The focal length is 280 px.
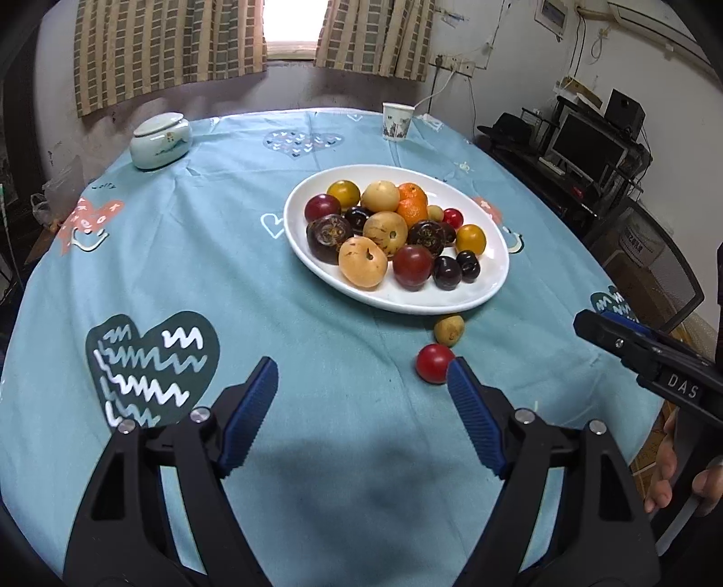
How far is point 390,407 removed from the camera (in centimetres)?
19.0

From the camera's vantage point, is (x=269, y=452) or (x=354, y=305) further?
(x=354, y=305)

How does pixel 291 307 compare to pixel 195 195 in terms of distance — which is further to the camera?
pixel 195 195

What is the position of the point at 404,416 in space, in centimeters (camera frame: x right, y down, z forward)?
(3.2, 9.5, 18.6)

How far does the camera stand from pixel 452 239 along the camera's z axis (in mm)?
306

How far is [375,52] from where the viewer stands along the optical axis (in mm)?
753

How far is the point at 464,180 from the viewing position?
0.46m

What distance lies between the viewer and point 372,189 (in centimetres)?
27.4

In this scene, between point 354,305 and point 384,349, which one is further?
point 354,305

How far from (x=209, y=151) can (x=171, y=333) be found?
40.5 cm

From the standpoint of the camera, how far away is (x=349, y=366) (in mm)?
208

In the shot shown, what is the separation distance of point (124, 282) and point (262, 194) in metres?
0.21

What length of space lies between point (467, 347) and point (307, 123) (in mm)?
581

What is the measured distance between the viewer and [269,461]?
15.0cm

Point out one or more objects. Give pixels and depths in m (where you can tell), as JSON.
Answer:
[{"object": "paper cup", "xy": [396, 121], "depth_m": 0.523}, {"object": "white lidded jar", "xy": [161, 140], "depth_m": 0.350}, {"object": "small yellow-brown fruit", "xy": [448, 330], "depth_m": 0.221}, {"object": "blue patterned cloth", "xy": [181, 253], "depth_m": 0.258}, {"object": "monitor", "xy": [583, 140]}, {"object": "mesh chair", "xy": [651, 271]}]

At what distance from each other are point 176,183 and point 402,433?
0.46 m

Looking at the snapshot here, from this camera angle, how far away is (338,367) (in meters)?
0.21

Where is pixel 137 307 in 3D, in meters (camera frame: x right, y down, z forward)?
(-0.216, 0.020, 0.203)
